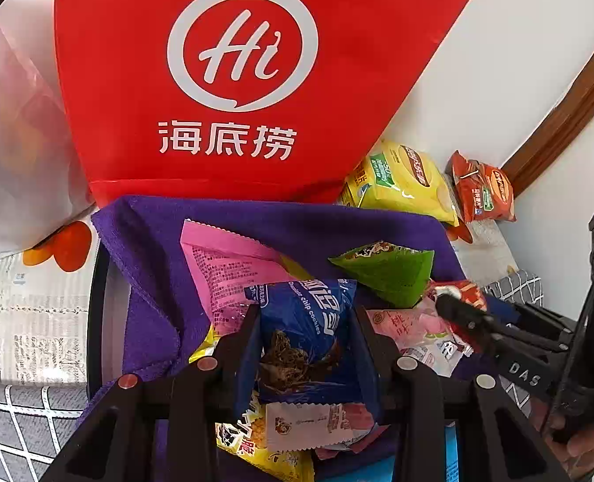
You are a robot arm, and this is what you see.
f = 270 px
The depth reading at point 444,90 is 283 millimetres.
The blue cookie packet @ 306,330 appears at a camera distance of 101 millimetres.
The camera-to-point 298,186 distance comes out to 222 millimetres.
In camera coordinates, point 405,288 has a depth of 216 millimetres.
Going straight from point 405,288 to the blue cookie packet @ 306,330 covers 145 millimetres.
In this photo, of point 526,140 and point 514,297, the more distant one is point 526,140.
